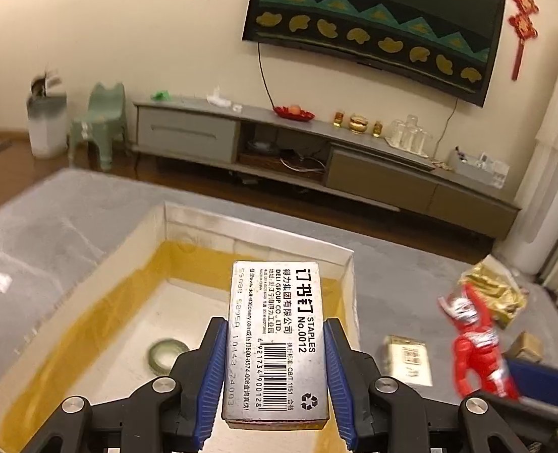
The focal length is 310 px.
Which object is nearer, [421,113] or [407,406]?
[407,406]

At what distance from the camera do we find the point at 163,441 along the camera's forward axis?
0.194 feet

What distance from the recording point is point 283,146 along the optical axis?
1.84 meters

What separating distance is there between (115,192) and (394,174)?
128.0 cm

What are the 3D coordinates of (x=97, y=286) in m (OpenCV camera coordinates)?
(-0.156, 0.049, 0.229)

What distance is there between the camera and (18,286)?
31.8 centimetres

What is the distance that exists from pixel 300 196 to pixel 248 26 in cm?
104.5

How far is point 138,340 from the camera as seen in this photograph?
0.31 metres

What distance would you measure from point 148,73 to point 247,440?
2097 mm

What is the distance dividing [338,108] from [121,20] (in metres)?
1.58

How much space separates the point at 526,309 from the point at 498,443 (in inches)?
26.34

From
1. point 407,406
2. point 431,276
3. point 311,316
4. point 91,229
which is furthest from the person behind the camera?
point 431,276

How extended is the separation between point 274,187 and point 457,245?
1191 millimetres

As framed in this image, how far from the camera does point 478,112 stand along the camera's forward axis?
1.53 m

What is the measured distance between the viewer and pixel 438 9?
121.1 cm

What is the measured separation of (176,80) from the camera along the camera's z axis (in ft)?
5.72

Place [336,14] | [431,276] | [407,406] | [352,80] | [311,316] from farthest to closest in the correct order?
[352,80]
[336,14]
[431,276]
[311,316]
[407,406]

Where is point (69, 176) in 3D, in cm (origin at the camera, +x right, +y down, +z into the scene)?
(-50.3, -12.9, 62.1)

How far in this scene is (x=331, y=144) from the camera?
149.0 cm

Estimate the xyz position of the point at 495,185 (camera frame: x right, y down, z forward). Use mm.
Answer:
(1360, -279, 1602)

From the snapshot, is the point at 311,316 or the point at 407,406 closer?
the point at 407,406

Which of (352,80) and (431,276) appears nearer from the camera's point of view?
(431,276)

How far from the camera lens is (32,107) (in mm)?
1561
